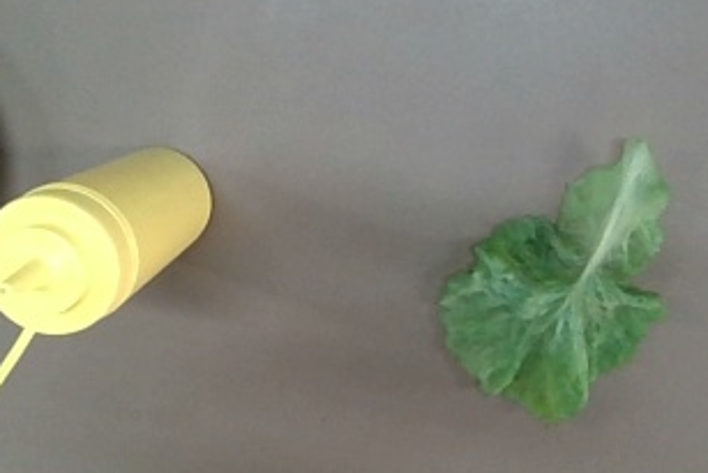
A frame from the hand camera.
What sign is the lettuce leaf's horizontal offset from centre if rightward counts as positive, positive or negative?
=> Positive
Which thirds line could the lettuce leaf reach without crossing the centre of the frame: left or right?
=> Right
